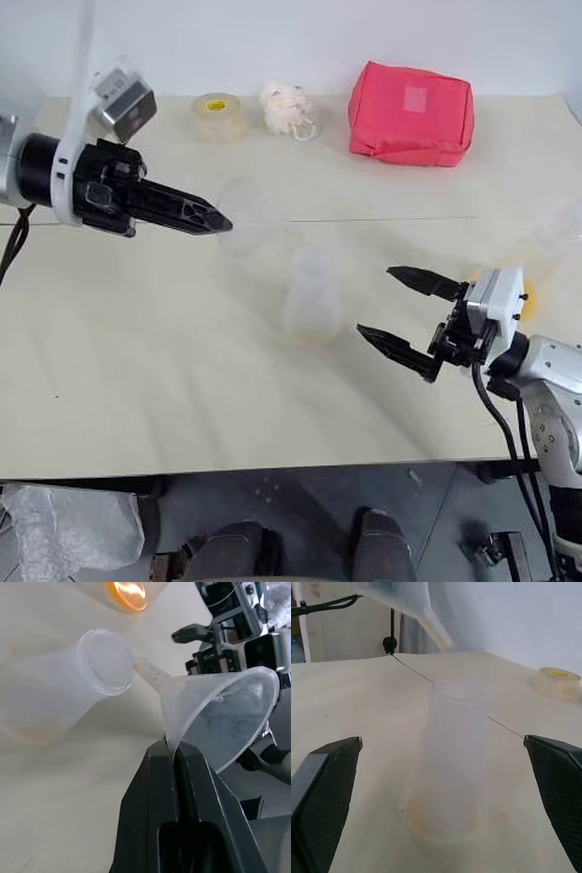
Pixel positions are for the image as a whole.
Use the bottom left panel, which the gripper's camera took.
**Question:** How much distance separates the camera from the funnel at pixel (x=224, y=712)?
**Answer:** 13.0 cm.

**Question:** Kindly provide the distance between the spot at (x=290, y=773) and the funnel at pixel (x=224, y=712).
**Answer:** 33.6 cm.

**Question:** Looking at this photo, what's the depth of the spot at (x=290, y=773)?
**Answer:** 38.6 cm.

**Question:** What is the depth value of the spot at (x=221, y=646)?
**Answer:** 29.0 cm.

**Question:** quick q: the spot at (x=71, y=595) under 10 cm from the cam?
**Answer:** Nope.

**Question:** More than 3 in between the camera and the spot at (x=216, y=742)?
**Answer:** Yep.

